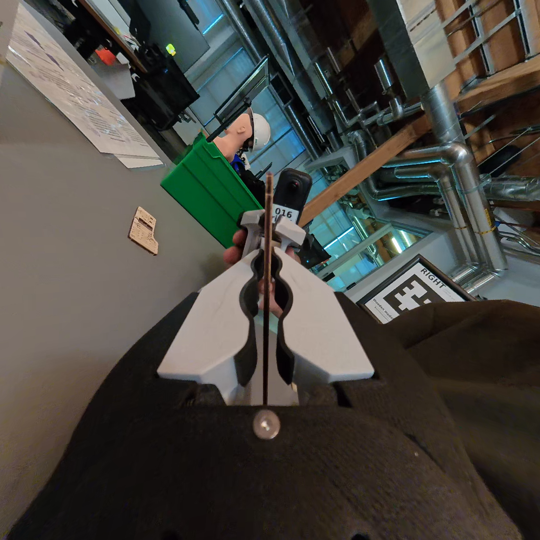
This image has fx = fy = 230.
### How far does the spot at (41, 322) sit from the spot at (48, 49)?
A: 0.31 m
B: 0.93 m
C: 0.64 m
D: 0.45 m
D

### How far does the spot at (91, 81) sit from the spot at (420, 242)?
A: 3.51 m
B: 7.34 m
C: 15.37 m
A

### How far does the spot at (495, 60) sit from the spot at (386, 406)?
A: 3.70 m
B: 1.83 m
A

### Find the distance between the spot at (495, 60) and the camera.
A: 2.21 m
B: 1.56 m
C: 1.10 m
A

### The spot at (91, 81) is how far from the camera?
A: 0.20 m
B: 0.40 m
B

